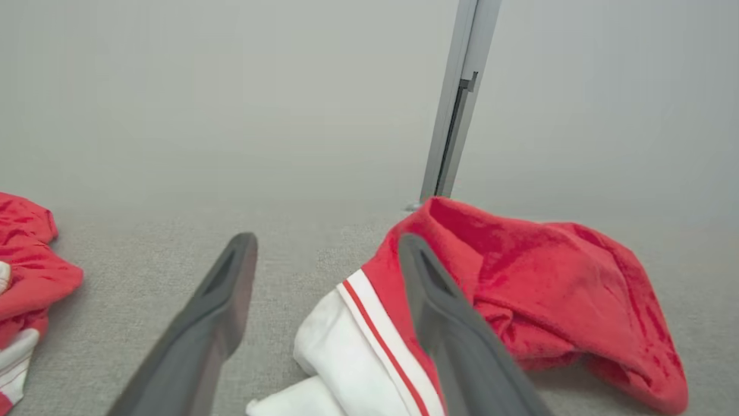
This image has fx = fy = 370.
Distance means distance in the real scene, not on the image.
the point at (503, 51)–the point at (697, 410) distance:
581 mm
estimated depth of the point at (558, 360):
232 mm
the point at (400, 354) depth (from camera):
182 mm
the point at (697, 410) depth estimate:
236 mm
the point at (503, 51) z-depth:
661 mm
